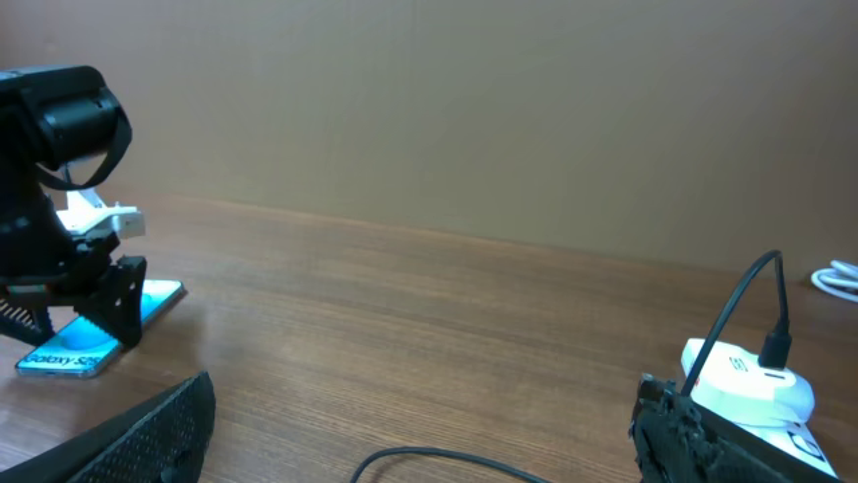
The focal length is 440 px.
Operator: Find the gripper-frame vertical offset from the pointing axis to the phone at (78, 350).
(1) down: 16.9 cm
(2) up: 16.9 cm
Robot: 1
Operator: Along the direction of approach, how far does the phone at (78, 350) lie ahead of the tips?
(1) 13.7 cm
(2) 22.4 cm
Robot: 2
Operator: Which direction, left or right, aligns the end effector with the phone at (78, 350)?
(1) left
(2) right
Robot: 1
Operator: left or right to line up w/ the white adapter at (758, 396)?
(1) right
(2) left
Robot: 1
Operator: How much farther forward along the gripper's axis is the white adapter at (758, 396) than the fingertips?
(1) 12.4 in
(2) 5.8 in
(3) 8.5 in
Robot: 2
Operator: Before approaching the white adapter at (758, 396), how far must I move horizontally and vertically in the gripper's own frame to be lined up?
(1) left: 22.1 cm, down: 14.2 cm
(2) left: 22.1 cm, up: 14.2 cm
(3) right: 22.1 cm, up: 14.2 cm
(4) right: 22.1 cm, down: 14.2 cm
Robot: 4
